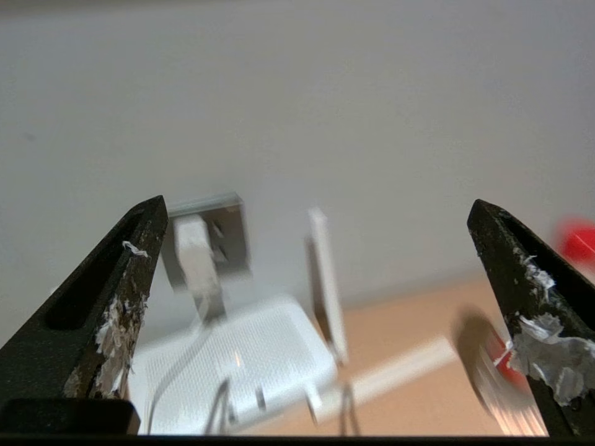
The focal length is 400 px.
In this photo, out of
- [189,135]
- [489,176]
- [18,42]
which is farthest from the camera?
[489,176]

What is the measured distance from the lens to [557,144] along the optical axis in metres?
0.538

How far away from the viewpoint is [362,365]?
46.6 cm

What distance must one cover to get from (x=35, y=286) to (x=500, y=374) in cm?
52.0

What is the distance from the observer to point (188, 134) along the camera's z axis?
0.390 m

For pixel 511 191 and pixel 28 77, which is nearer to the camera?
pixel 28 77

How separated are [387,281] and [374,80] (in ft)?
0.915

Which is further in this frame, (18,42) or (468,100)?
(468,100)

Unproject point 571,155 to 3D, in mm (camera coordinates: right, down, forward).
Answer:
(373, -92, 556)

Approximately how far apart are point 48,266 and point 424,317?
44.4cm

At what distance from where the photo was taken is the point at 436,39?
40.8cm

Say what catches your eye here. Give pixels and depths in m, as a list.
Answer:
- adapter (194, 250): 0.401 m
- socket (232, 232): 0.457 m
- router (253, 361): 0.459 m

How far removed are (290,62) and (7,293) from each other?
0.393 metres

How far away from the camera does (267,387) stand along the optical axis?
0.434m

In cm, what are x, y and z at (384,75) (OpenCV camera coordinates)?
(8.8, -15.0, 41.3)

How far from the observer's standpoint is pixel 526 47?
0.442 meters

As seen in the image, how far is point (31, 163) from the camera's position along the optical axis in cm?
36.3

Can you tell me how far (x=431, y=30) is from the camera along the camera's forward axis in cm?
40.0
